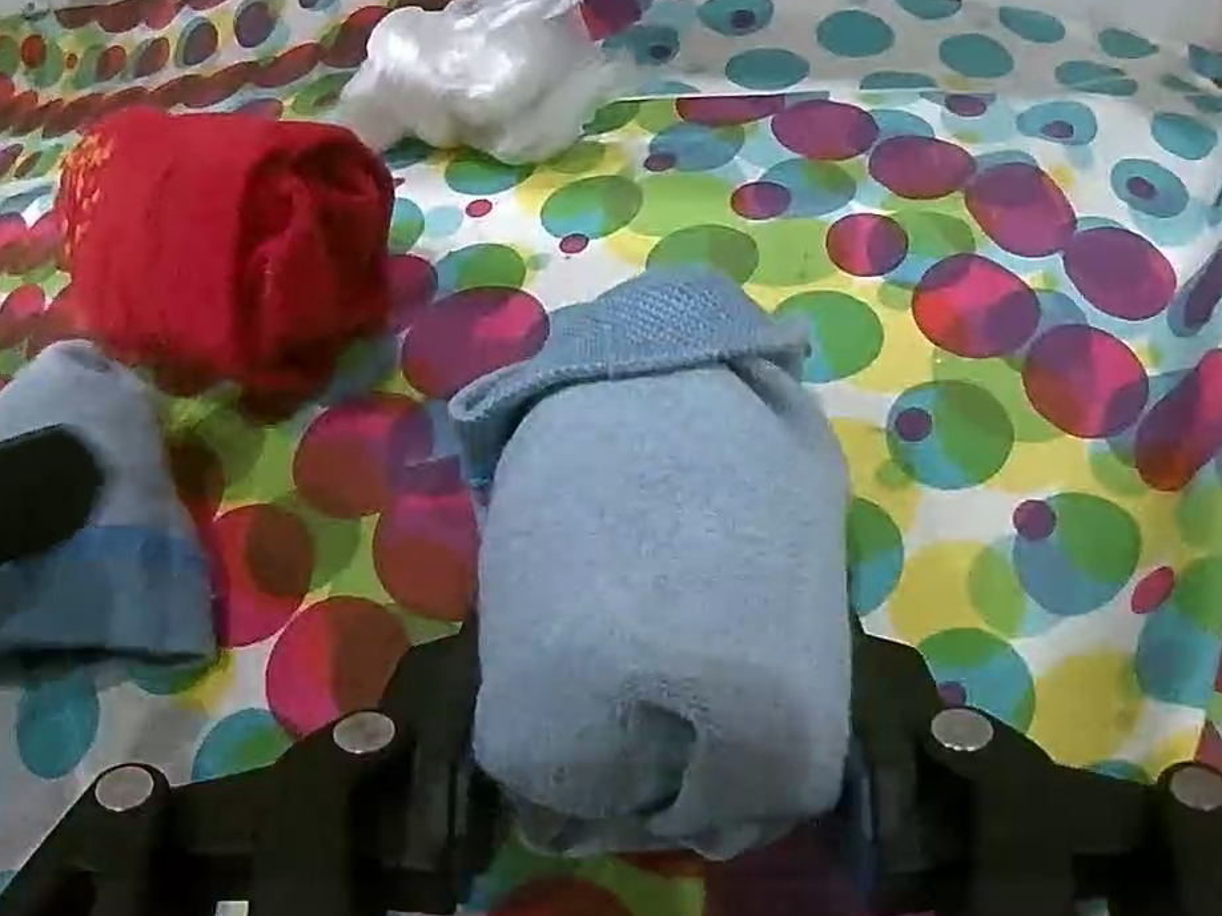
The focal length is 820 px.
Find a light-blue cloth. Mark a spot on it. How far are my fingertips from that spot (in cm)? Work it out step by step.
Where the fingertips would meet: pixel (664, 593), depth ≈ 12.9 cm
Light-blue cloth: pixel (662, 614), depth ≈ 7.6 cm
Forward = object depth − fingertip depth = 7.6 − 12.9 = -5.3 cm
Right of the fingertips ≈ -0.1 cm
Down from the fingertips ≈ -1.3 cm
Distance = √(forward² + right² + down²) = √((-5.3)² + (-0.1)² + (-1.3)²) = 5.5 cm
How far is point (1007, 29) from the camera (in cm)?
23.9
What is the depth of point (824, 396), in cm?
15.4
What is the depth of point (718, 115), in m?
0.21
